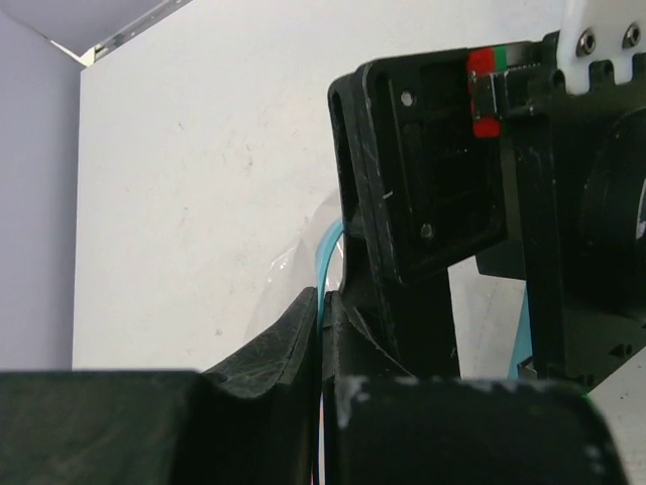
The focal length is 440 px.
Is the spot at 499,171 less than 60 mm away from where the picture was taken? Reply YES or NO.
NO
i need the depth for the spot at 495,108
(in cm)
~9.9 cm
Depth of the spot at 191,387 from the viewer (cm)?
~3.6 cm
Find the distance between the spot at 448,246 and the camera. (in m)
~0.109 m
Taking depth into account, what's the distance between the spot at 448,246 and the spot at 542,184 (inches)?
~1.0 in
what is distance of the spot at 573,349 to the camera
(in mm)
~108 mm
